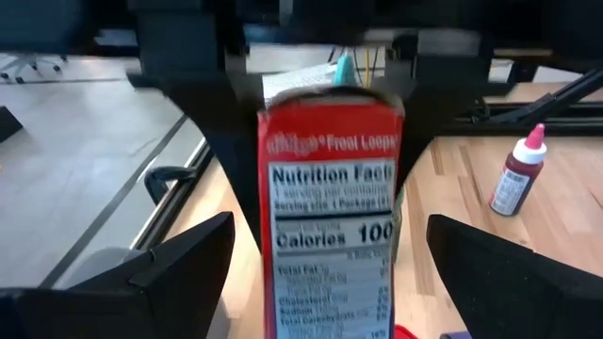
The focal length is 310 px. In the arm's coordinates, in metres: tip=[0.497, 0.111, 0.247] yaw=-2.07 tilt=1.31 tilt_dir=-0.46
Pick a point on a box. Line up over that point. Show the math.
Box: pixel (329, 217)
Spot straight below the gripper: (332, 225)
Offset right in the image ≈ 0.000 m
Offset up in the image ≈ -0.016 m (measured parallel to the ground, though from here the point appears above the landing spot)
Image right, in the arm's axes = (cos(yaw), sin(yaw)) = (cos(-2.07), sin(-2.07)) = (-0.479, -0.878)
Image up, in the arm's axes = (-sin(yaw), cos(yaw)) = (0.878, -0.479)
Move = offset right × image right + offset up × image up = 0.000 × (-0.479, -0.878) + (-0.016) × (0.878, -0.479) = (-0.014, 0.008) m
Goal = tip + move = (0.497, 0.111) + (-0.014, 0.008) = (0.483, 0.119) m
Distance to move = √((-0.014)² + 0.008²) = 0.016 m
Lined up before the move (within 0.02 m)? 0.016 < 0.02, so yes
